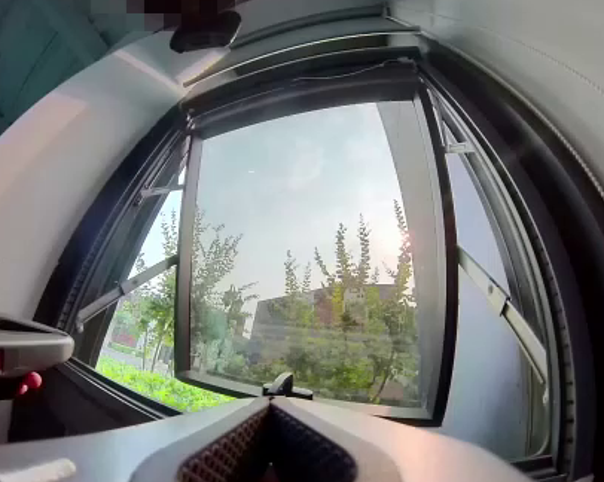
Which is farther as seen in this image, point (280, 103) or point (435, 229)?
point (280, 103)

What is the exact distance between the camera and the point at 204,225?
62.6 centimetres

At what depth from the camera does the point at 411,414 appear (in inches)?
14.25

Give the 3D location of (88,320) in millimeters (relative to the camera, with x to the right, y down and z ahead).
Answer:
(-428, 143, 318)

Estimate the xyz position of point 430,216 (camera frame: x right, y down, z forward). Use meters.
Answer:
(0.286, -0.061, 0.491)

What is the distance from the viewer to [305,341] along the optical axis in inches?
19.41

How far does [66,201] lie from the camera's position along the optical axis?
0.314 meters

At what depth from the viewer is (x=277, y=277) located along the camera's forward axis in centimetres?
54.4

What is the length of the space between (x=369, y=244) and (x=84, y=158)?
654mm

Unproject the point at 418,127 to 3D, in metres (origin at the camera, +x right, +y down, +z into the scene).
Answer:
(0.295, -0.292, 0.544)

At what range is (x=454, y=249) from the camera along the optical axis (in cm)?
41.5

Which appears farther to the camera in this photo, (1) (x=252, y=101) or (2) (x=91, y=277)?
(1) (x=252, y=101)

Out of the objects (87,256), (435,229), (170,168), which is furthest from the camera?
(170,168)

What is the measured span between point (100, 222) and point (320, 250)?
1.604 ft

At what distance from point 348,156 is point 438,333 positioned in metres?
0.447

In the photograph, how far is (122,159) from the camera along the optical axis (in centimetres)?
45.3

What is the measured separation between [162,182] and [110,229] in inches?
8.97

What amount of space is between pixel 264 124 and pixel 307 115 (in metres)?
0.128

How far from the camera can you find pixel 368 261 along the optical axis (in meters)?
0.504

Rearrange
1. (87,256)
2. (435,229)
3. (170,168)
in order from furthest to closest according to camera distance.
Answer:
(170,168)
(435,229)
(87,256)

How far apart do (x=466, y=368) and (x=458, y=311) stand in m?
0.114

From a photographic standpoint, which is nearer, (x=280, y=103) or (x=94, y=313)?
(x=94, y=313)

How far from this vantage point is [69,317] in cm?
26.7
